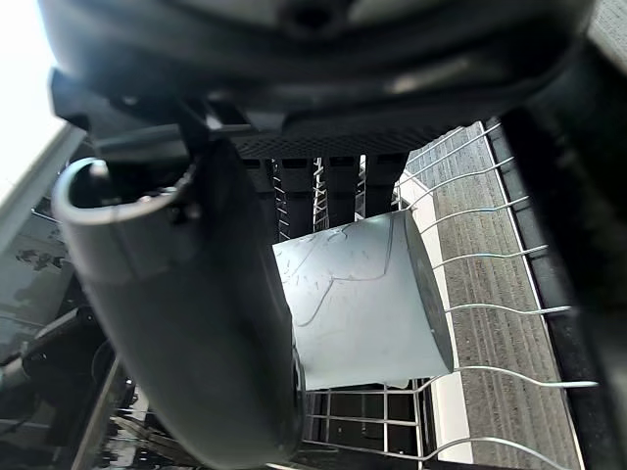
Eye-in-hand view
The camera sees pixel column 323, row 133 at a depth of 3.1 inches.
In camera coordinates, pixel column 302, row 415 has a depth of 3.2 inches.
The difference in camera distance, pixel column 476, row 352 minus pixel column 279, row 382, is 21.3 inches.
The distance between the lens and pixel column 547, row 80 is 2.2 inches.
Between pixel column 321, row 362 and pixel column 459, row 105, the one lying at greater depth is pixel column 321, row 362.
